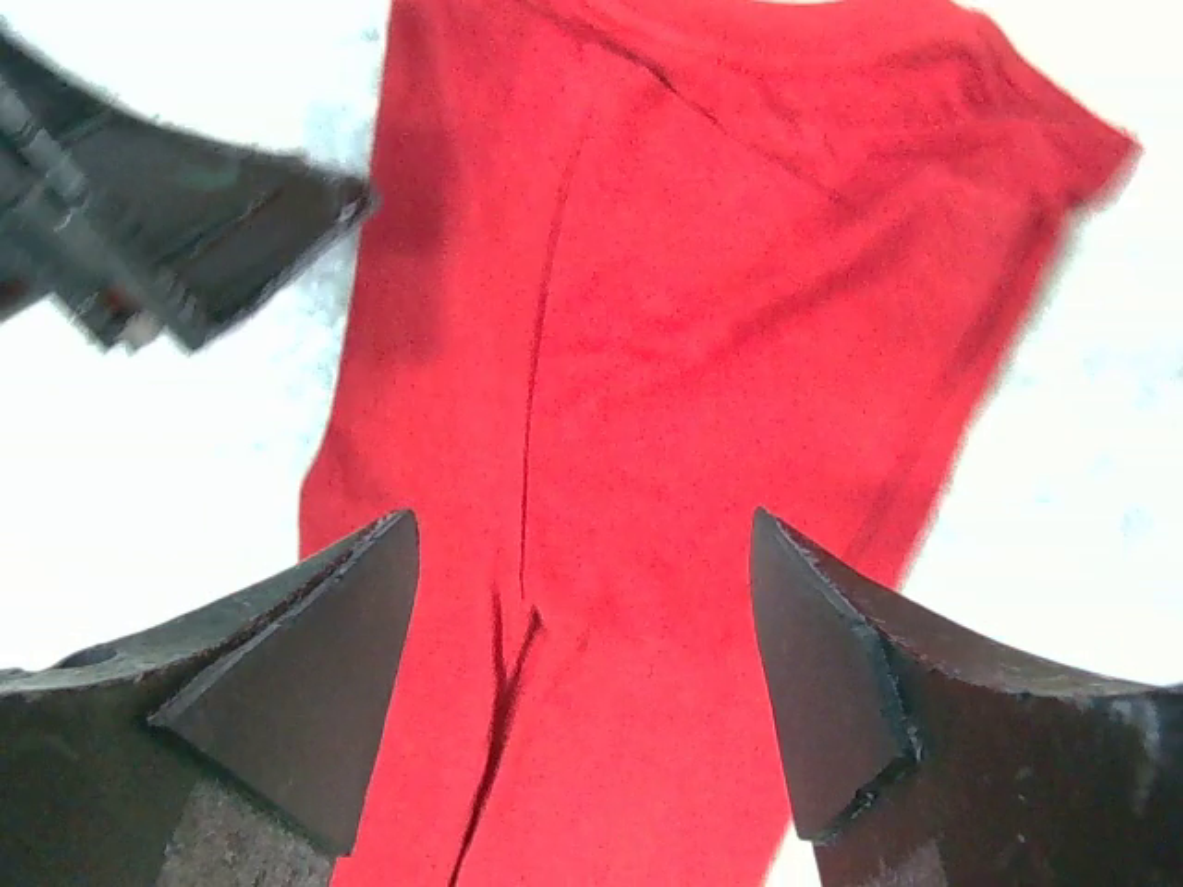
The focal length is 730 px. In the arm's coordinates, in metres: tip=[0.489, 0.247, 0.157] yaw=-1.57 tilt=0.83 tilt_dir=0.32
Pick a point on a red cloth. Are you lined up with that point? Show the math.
Red cloth: at (705, 257)
Where the gripper would land, going straight down: (715, 452)
Offset right in the image ≈ -0.004 m
Offset up in the image ≈ 0.073 m
Image right, in the arm's axes = (cos(yaw), sin(yaw)) = (cos(-1.57), sin(-1.57)) = (0.001, -1.000)
Image up, in the arm's axes = (-sin(yaw), cos(yaw)) = (1.000, 0.001)
Move = offset right × image right + offset up × image up = -0.004 × (0.001, -1.000) + 0.073 × (1.000, 0.001) = (0.073, 0.004) m
Target = tip + move = (0.489, 0.247) + (0.073, 0.004) = (0.562, 0.251) m
Distance to move = √(0.073² + 0.004²) = 0.073 m
Lined up (within 0.02 m)? 0.073 ≥ 0.02, so no
